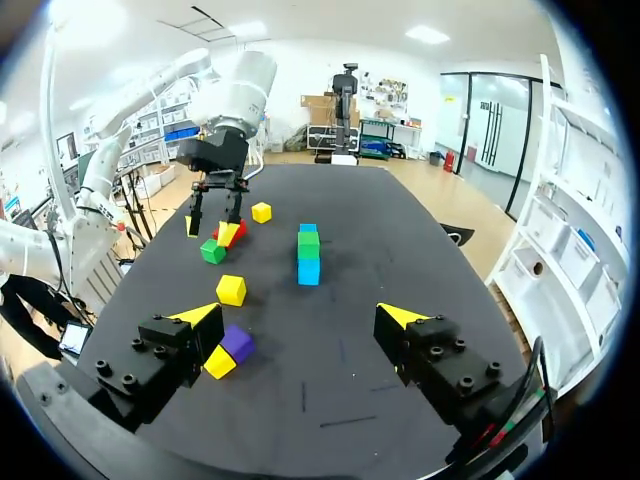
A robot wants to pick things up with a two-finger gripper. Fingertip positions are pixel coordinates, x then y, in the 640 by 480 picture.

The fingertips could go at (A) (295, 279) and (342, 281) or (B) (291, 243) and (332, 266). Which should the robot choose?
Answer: B

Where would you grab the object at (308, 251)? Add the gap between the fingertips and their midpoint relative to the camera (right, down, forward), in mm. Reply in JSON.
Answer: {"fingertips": [[291, 259], [325, 259]], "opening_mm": 51, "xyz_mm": [3, 39, 309]}

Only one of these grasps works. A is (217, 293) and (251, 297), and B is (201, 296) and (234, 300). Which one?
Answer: A

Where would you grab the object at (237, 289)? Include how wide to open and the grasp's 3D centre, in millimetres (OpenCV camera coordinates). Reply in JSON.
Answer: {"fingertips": [[223, 315], [246, 277]], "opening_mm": 75, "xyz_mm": [-98, 88, 275]}

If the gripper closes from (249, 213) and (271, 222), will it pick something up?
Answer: Yes

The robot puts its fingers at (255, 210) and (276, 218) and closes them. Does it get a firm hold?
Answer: Yes

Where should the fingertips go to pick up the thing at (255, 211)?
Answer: [[249, 218], [275, 214]]

